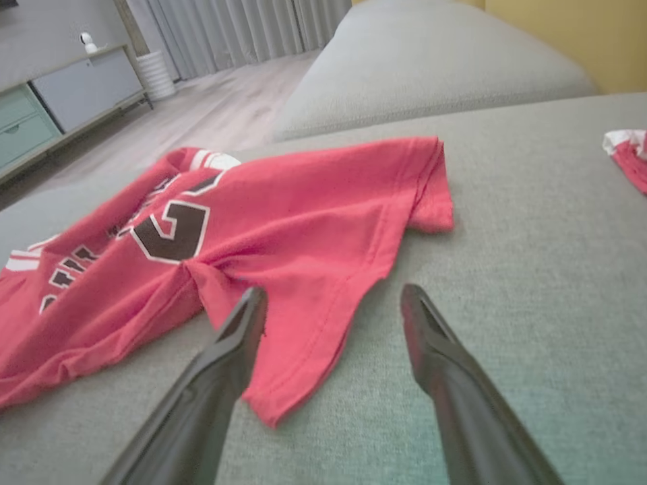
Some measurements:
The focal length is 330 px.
How far away does the surface at (x=79, y=148) sit from the point where this was shot? (Unit: cm) Leave out the unit.
240
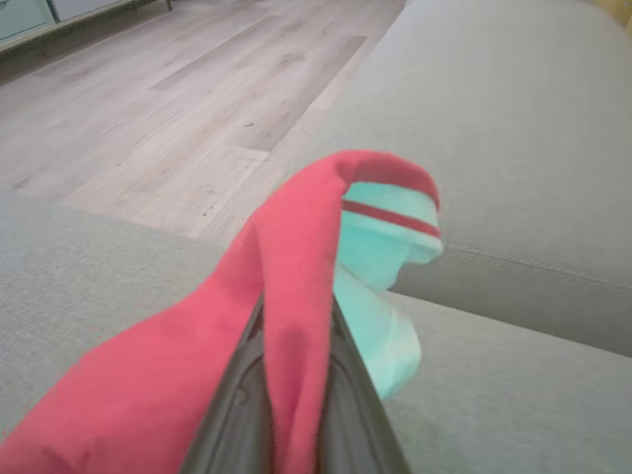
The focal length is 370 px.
How far away does the surface at (x=203, y=65) sit from the point where this was shot? (Unit: cm) Leave out the unit.
175
